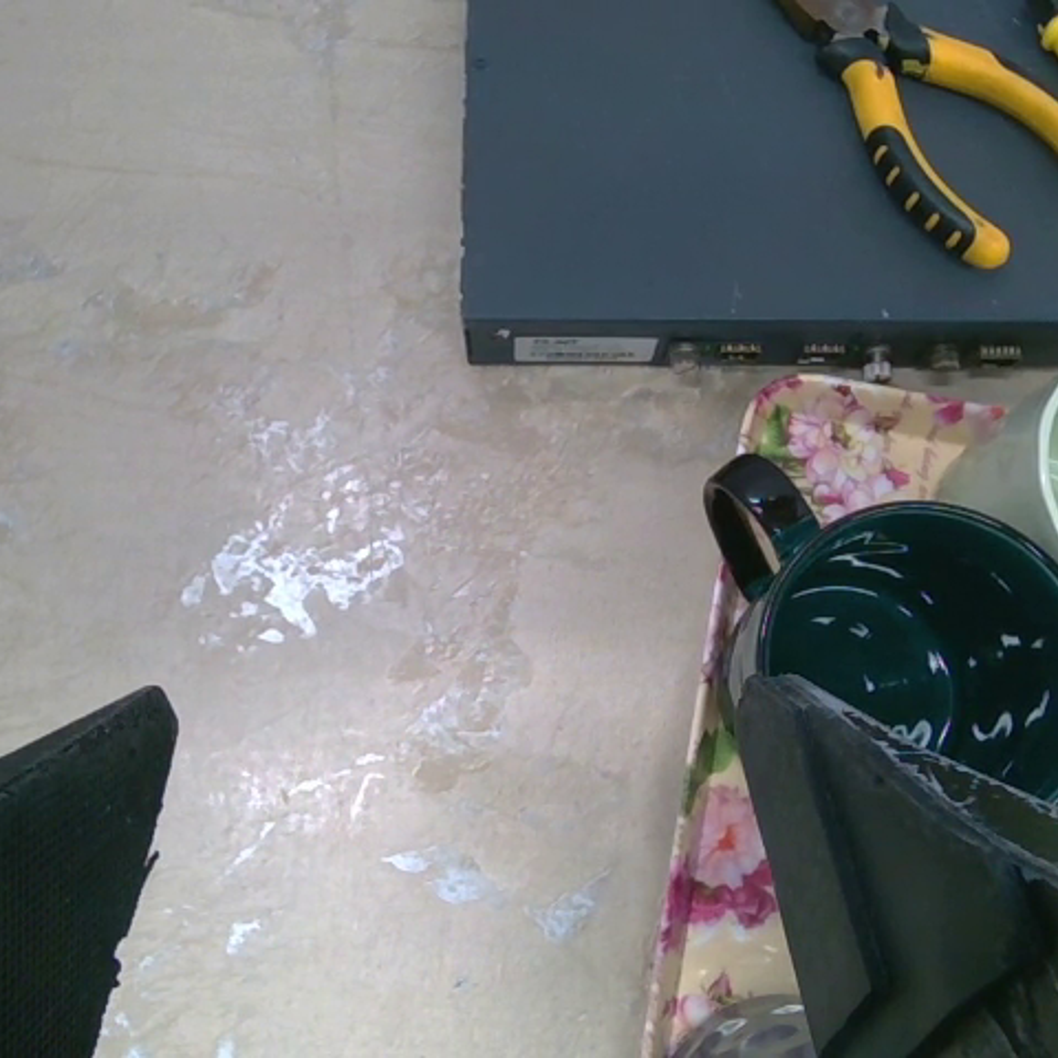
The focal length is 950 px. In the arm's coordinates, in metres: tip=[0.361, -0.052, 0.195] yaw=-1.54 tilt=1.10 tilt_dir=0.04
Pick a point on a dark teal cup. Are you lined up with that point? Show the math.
Dark teal cup: at (918, 607)
Going straight down, the gripper lands at: (496, 754)
Offset right in the image: about 0.133 m
Offset up in the image: about 0.045 m
Image right, in the arm's axes = (cos(yaw), sin(yaw)) = (cos(-1.54), sin(-1.54)) = (0.031, -1.000)
Image up, in the arm's axes = (-sin(yaw), cos(yaw)) = (1.000, 0.031)
Move = offset right * image right + offset up * image up = 0.133 * (0.031, -1.000) + 0.045 * (1.000, 0.031) = (0.049, -0.132) m
Goal = tip + move = (0.361, -0.052) + (0.049, -0.132) = (0.410, -0.184) m
Distance to move = sqrt(0.049^2 + (-0.132)^2) = 0.141 m
Lined up (within 0.02 m)? 0.141 >= 0.02, so no
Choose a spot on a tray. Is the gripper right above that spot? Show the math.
Tray: at (867, 441)
Going straight down, the gripper lands at: (496, 754)
Offset right in the image: about 0.134 m
Offset up in the image: about 0.112 m
Image right, in the arm's axes = (cos(yaw), sin(yaw)) = (cos(-1.54), sin(-1.54)) = (0.031, -1.000)
Image up, in the arm's axes = (-sin(yaw), cos(yaw)) = (1.000, 0.031)
Move = offset right * image right + offset up * image up = 0.134 * (0.031, -1.000) + 0.112 * (1.000, 0.031) = (0.116, -0.131) m
Goal = tip + move = (0.361, -0.052) + (0.116, -0.131) = (0.477, -0.183) m
Distance to move = sqrt(0.116^2 + (-0.131)^2) = 0.175 m
Lined up (within 0.02 m)? 0.175 >= 0.02, so no
